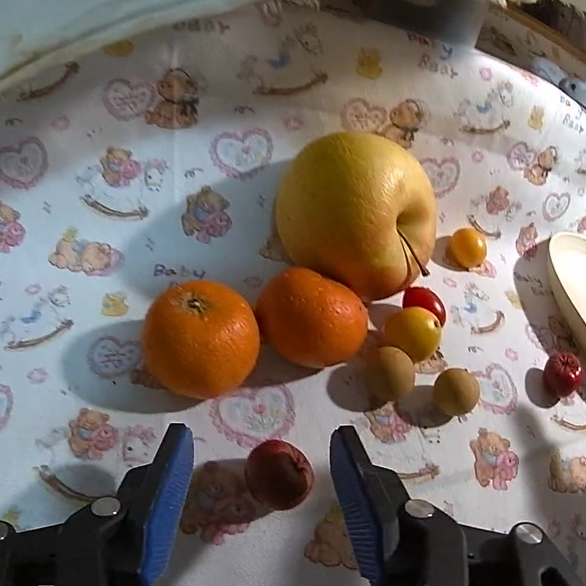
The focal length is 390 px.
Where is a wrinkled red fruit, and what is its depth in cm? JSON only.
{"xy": [278, 472], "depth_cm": 12.7}
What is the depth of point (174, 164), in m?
0.201
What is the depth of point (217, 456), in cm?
15.0
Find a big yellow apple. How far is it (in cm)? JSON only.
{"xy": [355, 200], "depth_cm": 15.6}
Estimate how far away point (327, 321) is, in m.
0.154
